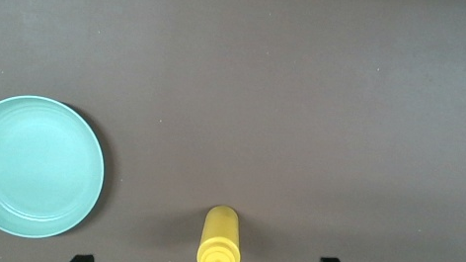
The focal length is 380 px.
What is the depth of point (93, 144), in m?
0.532
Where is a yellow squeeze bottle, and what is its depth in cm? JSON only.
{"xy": [218, 257], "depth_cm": 41.0}
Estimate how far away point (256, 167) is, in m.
0.549
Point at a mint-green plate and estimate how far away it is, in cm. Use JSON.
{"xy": [30, 159], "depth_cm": 54.0}
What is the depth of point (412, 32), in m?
0.537
